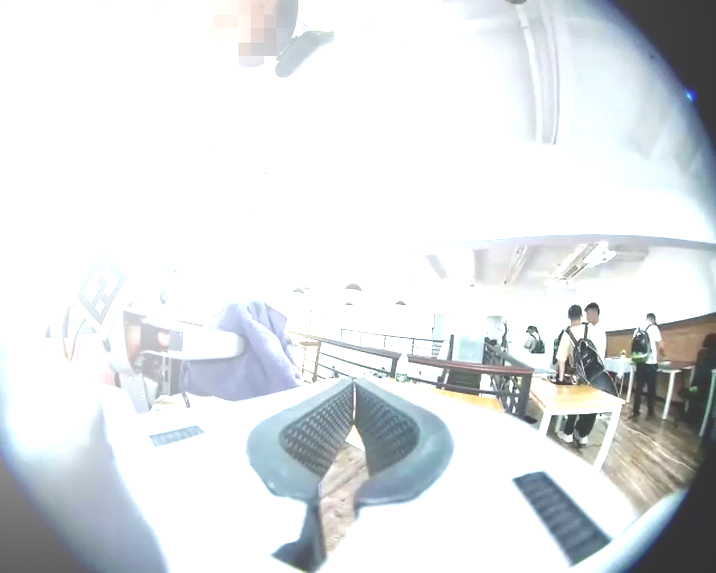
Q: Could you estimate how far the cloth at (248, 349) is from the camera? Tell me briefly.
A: Somewhere near 0.5 ft.
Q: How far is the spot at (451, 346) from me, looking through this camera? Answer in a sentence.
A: I'd say 18.3 ft.
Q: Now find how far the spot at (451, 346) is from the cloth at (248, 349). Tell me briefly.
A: About 22.0 ft, straight-line.
